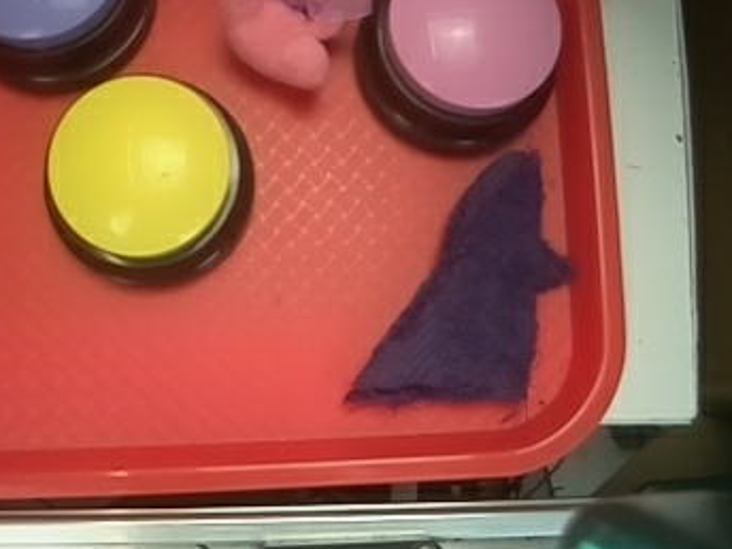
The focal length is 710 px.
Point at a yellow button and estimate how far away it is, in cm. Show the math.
Pixel: (145, 167)
Edges: (150, 75), (150, 281)
Apparent size = 281 - 75 = 206 px
Real size ≈ 7.8 cm
Distance = focal length × real size / apparent size = 710 × 7.8 / 206 = 26.9 cm
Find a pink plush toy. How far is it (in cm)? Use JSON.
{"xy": [290, 13], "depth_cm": 27.1}
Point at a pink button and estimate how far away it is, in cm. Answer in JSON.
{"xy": [473, 26], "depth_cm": 26.9}
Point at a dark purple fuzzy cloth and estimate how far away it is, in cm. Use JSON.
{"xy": [473, 303], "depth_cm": 28.9}
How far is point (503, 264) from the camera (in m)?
0.29
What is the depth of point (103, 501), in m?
0.28
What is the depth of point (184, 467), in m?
0.28
